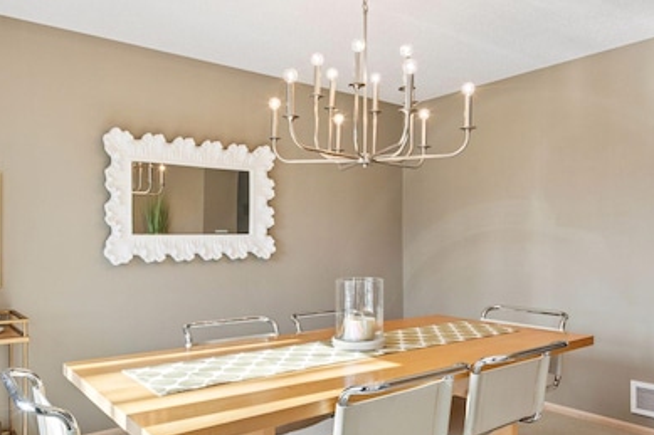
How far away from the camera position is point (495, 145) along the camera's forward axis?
4.29 m

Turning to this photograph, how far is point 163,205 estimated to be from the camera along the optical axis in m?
3.40

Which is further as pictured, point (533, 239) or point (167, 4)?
point (533, 239)

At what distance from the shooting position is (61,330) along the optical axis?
3.01 meters

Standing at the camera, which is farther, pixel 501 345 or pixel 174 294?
pixel 174 294

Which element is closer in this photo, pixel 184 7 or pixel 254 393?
pixel 254 393

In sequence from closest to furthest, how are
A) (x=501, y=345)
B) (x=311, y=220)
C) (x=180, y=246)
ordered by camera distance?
(x=501, y=345) < (x=180, y=246) < (x=311, y=220)

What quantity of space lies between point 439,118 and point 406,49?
266 centimetres

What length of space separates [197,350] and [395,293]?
2.79m

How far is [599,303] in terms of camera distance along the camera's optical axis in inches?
144

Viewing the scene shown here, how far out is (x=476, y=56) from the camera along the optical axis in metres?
3.71

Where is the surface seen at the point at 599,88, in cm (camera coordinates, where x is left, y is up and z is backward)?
(-180, 85, -371)

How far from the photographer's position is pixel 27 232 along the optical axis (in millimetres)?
2923

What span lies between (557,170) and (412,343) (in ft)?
6.94

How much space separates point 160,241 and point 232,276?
605 mm

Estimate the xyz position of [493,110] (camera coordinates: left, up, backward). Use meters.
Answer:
(-1.29, 0.83, -4.31)

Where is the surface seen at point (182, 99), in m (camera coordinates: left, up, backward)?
(0.96, 0.77, -3.55)

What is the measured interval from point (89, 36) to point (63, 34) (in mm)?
148

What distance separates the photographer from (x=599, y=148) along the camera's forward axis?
3.70 metres

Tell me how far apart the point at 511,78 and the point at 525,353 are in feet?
8.92

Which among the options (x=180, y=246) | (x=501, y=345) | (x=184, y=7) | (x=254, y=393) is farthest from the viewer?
(x=180, y=246)

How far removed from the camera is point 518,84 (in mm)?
4149

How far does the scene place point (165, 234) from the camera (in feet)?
11.2
